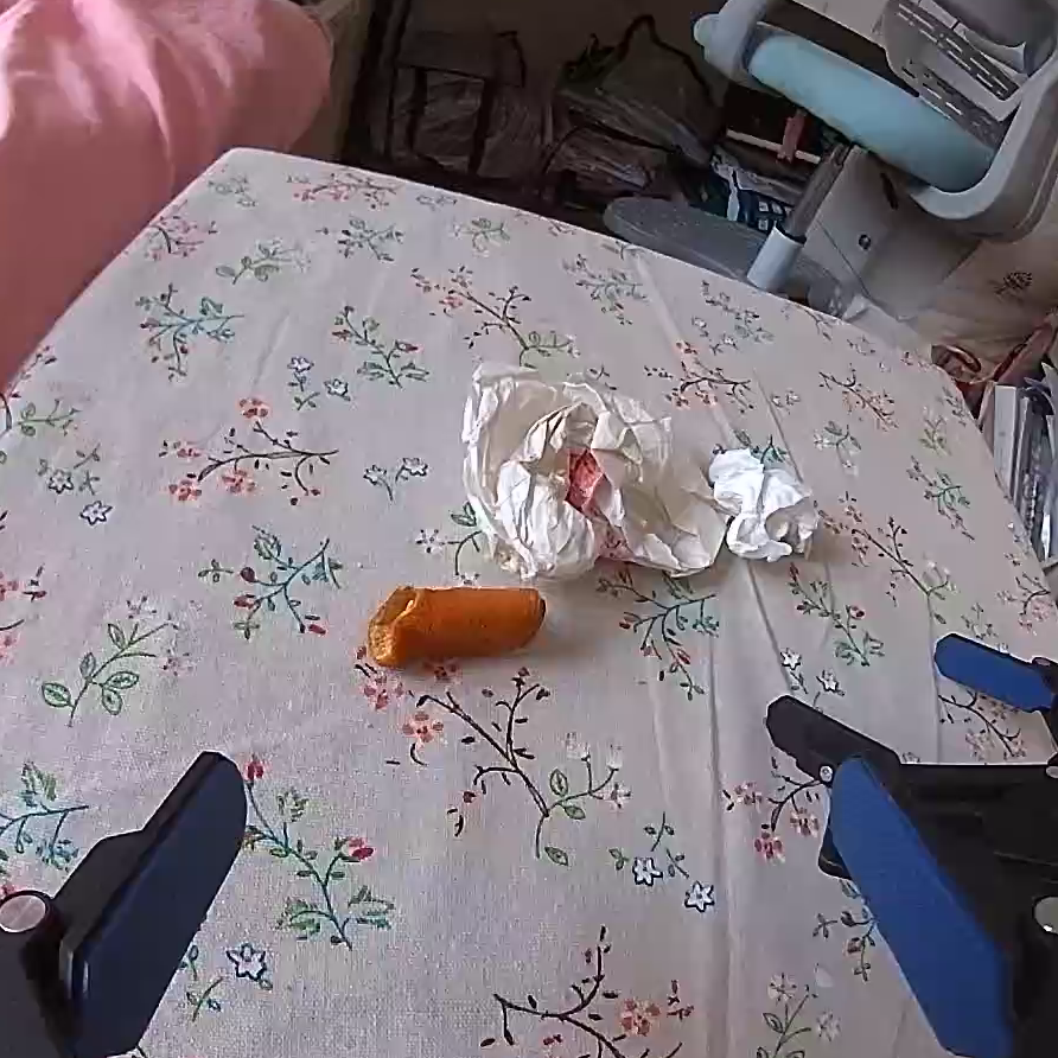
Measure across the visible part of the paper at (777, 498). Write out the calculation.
Actual span ≈ 3.4 cm
Opposite edges: (723, 514), (807, 490)
Apparent span = √((807 - 723)² + (514 - 490)²) = 87 px
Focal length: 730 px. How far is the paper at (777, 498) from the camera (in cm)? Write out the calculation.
Distance from the camera = focal length × actual span / apparent span = 730 × 3.4 / 87 = 28.5 cm
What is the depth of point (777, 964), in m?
0.18
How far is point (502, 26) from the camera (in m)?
1.29
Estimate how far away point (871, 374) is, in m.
0.41
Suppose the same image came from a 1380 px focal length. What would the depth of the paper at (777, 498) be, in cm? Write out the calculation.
Distance from the camera = focal length × actual span / apparent span = 1380 × 3.4 / 87 = 53.9 cm
